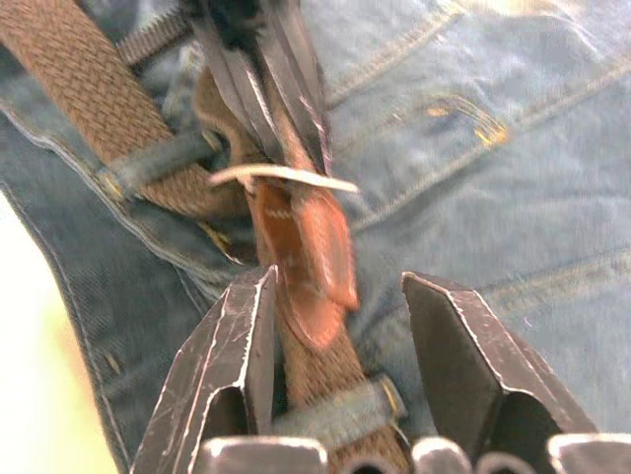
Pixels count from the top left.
Q1. Tell me how far into the scene the surface at (28, 133) sits, measured from the camera. Use a full sentence.
A1. The surface at (28, 133) appears at a camera distance of 169 mm.

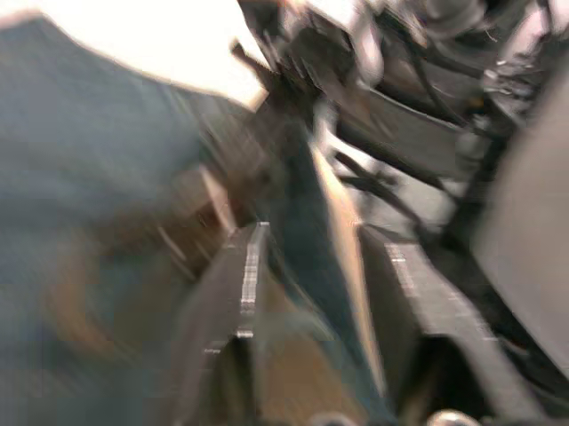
Q2. Tell me how far into the scene the surface at (52, 185) sits, measured from the camera. Use a full sentence.
A2. The surface at (52, 185) appears at a camera distance of 191 mm.

